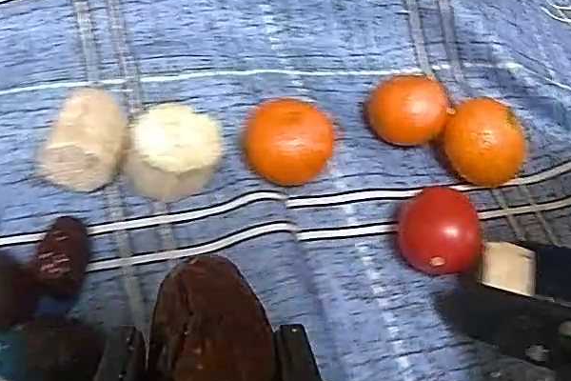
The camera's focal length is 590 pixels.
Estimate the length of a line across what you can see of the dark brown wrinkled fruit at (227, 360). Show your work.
True span: about 2.4 cm
Opposite edges: (147, 360), (274, 360)
Span in pixels = 274 - 147 = 127 px
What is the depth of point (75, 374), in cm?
16.0
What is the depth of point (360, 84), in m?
0.257
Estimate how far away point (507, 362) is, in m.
0.175
